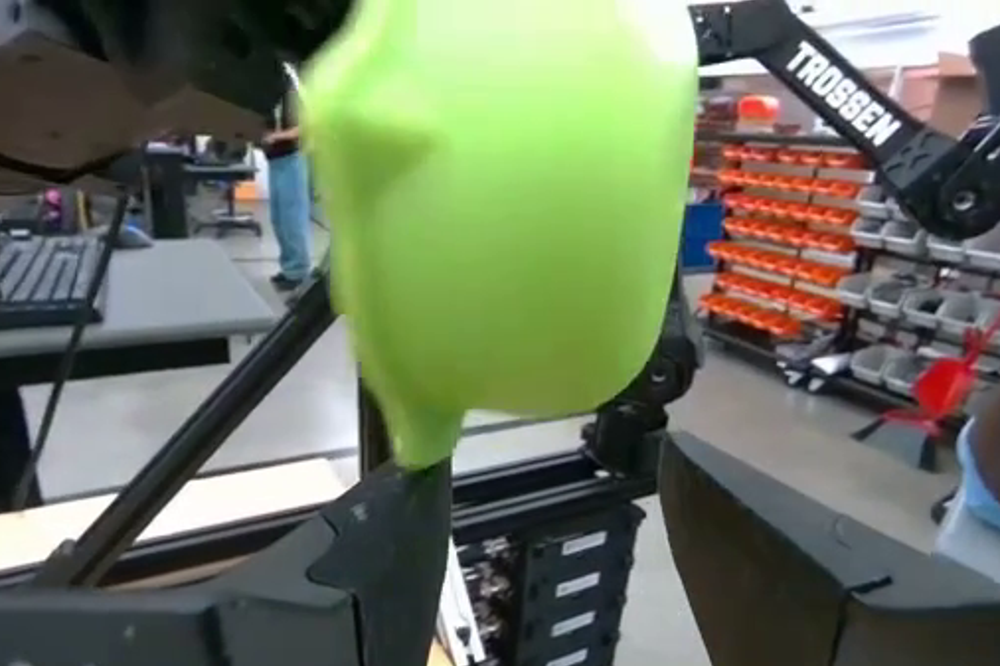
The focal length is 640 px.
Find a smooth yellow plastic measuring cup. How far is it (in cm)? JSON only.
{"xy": [499, 109], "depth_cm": 5.9}
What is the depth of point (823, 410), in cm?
333.9
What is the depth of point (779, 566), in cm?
6.9
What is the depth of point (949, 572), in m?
0.062
